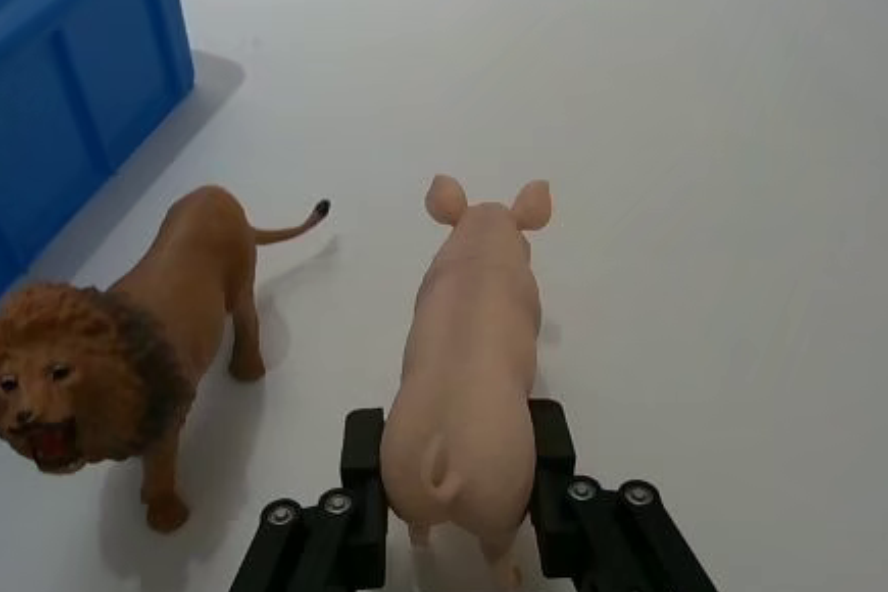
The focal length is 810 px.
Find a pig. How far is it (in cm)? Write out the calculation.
Position in the image: (460, 435)
Opposite edges: (402, 378), (532, 386)
Apparent size = √((532 - 402)² + (386 - 378)²) = 130 px
Actual size ≈ 2.6 cm
Depth = focal length × actual size / apparent size = 810 × 2.6 / 130 = 16.2 cm
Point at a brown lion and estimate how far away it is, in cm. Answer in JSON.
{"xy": [92, 370], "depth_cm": 14.0}
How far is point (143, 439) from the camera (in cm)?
15.1
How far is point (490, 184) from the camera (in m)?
0.266
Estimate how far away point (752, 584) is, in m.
0.172
